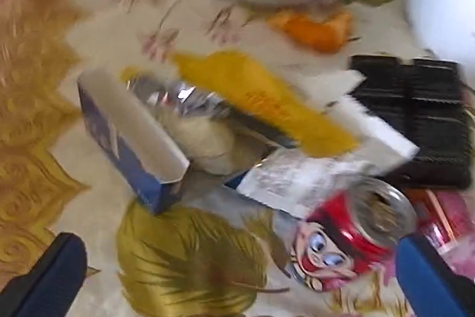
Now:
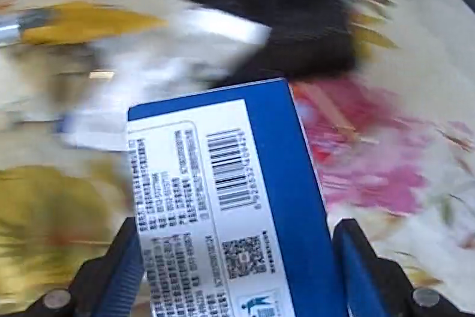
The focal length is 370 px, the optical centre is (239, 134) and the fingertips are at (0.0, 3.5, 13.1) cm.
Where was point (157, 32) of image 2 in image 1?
[339, 128]
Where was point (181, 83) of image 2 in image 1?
[355, 177]
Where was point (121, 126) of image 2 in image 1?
[298, 195]
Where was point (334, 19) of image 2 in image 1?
[462, 147]
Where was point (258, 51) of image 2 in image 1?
[406, 163]
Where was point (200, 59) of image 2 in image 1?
[371, 162]
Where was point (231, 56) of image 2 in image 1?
[390, 164]
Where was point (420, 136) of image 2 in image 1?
out of view
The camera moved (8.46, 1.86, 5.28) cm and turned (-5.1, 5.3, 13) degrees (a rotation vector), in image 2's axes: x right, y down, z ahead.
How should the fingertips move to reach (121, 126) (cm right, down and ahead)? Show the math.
Match in image 1: (298, 195)
Lens distortion: small
Corrected for the turn = (298, 195) rotated by (5.1, -5.3, -13) degrees = (271, 151)
Parallax in x = 271 - 121 = 150 px
Pixels from centre = 271 - 239 = 32 px
Depth = (focal length * move right - pixels from centre * move ahead) / parallax = (370 * 8.46 - 32 * 5.28) / 150 = (3130.2 - 168.96) / 150 = 2961.24 / 150 = 19.7 cm
Right of the camera ≈ -6.5 cm
Down from the camera ≈ -0.4 cm
From the fingertips = (right, down, depth) - fingertips = (-6.5, -0.4, 19.7) - (0.0, 3.5, 13.1) = (-6.5, -3.9, 6.6) cm
Would the fingertips close on that exact spot? no
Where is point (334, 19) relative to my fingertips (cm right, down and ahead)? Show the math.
Match in image 1: (462, 147)
Lens distortion: too large to triangulate
Depth ≈ 18.8 cm
Right of the camera ≈ 5.1 cm
Down from the camera ≈ -6.2 cm
From the fingertips = (right, down, depth) - fingertips = (5.1, -6.2, 18.8) - (0.0, 3.5, 13.1) = (5.1, -9.7, 5.7) cm
Would the fingertips close on that exact spot? no
